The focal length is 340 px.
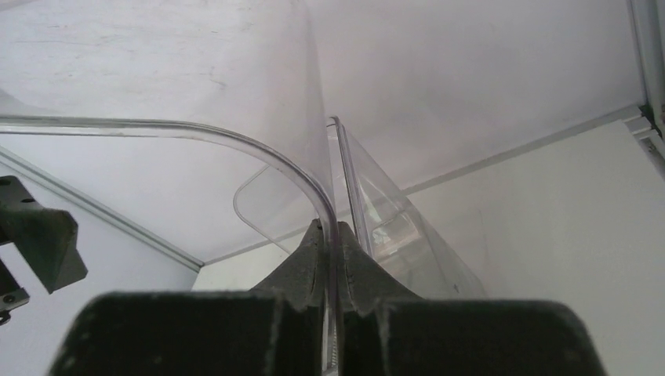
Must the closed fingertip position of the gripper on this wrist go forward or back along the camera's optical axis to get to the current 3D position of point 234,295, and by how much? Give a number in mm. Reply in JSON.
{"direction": "back", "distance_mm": 116}

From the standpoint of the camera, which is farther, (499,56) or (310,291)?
(499,56)

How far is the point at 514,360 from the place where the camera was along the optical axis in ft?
0.097

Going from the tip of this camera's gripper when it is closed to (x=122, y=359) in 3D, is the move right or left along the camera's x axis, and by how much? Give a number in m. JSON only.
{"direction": "left", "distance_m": 0.017}

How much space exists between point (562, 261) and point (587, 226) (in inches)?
2.23

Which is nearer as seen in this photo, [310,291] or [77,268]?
[310,291]

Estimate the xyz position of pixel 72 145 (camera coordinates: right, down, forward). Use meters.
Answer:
(-0.614, -0.100, 0.782)

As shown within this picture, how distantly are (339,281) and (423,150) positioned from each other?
1.864 ft

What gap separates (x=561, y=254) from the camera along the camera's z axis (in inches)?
17.02

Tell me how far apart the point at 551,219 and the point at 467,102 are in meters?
0.214

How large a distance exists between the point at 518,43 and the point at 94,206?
42.04 inches

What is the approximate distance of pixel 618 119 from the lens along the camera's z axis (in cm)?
49.7

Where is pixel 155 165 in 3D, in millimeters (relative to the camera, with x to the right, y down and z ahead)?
(-419, -53, 785)

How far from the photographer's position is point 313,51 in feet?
1.683

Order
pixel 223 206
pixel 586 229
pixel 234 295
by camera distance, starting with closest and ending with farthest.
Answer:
pixel 234 295 < pixel 586 229 < pixel 223 206

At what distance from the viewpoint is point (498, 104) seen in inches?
20.90

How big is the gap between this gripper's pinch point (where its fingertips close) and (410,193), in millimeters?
550

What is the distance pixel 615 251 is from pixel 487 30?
1.053 ft

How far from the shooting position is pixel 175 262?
3.528 ft

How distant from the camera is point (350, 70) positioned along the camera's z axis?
53.1cm

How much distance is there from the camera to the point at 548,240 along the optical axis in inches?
17.85

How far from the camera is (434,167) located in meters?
0.646

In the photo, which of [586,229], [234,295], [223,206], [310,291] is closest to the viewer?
[234,295]

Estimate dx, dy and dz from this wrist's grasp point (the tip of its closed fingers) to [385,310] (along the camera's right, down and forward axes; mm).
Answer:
(6, -5, -117)

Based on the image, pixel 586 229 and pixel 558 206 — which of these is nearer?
pixel 586 229

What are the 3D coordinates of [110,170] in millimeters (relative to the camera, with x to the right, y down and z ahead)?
(-554, -44, 828)

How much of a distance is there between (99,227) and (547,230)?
1069 mm
